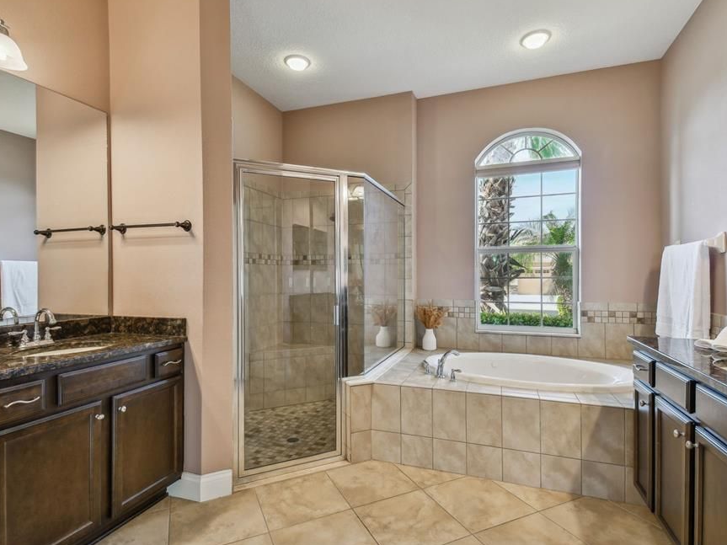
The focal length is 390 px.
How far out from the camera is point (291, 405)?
9.63 ft

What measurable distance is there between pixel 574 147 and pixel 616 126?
1.06ft

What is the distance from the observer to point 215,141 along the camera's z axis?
2.13m

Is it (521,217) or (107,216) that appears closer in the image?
(107,216)

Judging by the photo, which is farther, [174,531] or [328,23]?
[328,23]

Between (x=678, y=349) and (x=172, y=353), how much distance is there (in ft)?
7.77

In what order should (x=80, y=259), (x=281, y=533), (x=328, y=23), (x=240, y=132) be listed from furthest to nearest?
(x=240, y=132), (x=328, y=23), (x=80, y=259), (x=281, y=533)

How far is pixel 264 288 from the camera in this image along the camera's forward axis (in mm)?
2671

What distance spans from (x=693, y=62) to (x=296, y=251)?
2.92m

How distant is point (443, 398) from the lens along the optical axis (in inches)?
94.9

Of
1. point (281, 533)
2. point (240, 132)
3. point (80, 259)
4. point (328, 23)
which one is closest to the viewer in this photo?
point (281, 533)

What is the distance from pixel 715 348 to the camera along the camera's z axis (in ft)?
5.27

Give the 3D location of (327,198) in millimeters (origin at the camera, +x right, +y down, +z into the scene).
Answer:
(-259, -526, 2777)

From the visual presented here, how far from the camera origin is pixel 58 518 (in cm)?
149

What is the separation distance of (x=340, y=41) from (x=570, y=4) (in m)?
1.50

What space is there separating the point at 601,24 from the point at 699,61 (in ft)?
2.10

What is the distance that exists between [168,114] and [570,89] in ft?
10.3

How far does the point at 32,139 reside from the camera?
192 cm

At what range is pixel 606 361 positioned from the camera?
3.15 m

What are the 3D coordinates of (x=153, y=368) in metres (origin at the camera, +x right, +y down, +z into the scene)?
(-1.05, 0.48, 1.93)

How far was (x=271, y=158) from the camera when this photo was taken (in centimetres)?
384

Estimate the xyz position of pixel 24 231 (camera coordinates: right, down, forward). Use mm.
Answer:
(-1660, -201, 1885)
